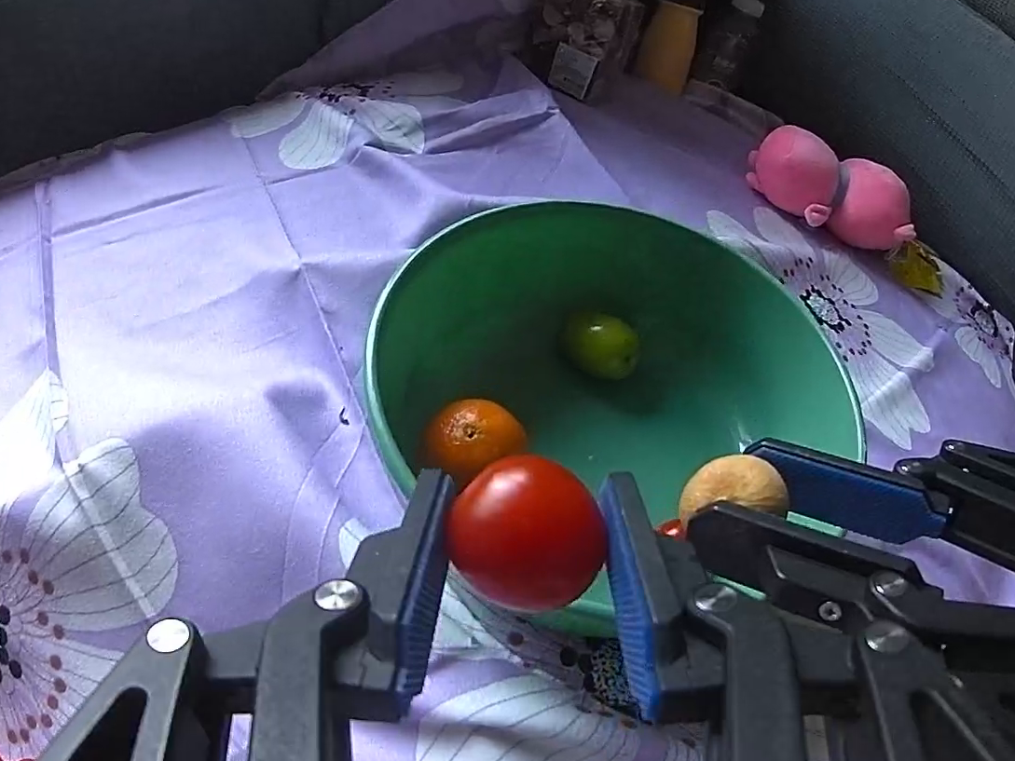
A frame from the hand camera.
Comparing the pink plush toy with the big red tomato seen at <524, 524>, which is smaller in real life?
The big red tomato
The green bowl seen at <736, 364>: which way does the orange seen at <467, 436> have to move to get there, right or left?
Right
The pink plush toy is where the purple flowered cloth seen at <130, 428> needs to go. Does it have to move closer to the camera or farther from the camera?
Farther
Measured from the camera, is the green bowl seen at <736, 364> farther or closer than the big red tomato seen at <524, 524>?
Farther
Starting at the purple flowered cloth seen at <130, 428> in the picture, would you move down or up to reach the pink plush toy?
Up
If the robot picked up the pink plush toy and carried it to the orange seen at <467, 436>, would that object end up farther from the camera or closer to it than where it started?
Closer
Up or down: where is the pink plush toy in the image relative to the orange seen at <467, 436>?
Up
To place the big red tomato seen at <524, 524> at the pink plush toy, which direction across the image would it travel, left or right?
Right
